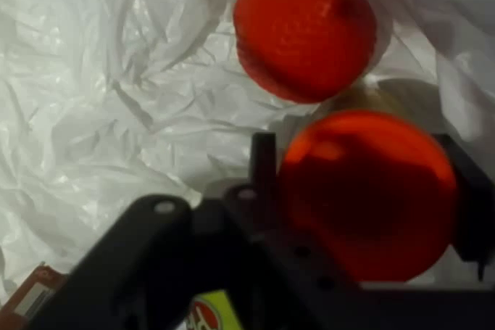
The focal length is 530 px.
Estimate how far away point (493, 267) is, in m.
0.112
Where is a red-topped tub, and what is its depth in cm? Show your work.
Pixel: (369, 214)
Endpoints: (302, 131), (444, 251)
Size in the image = √((444 − 302)² + (251 − 131)²) = 186 px
Actual size ≈ 5.1 cm
Depth = focal length × actual size ÷ size in the image = 530 × 5.1 ÷ 186 = 14.5 cm
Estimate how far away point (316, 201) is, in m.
0.154
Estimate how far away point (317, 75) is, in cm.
15.8
